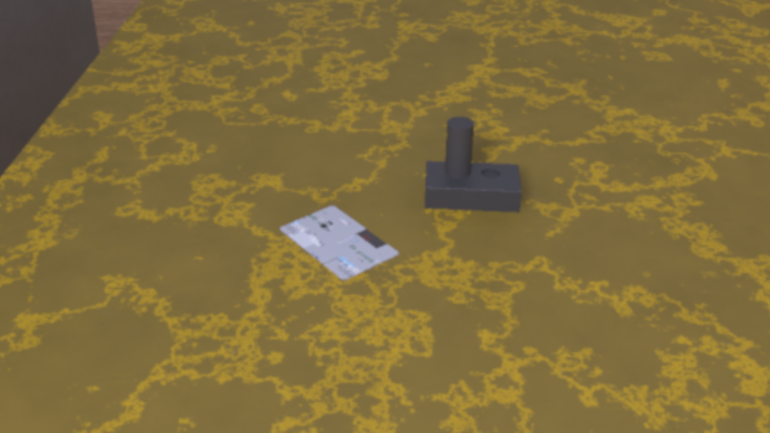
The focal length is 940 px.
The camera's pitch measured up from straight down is 56°.
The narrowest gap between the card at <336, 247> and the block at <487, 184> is 57 mm.
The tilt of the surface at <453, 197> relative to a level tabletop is 89°.
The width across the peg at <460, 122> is 22 mm.
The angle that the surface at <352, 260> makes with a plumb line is 90°.
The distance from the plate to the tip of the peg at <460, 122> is 46 mm.
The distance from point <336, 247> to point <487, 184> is 138 mm.
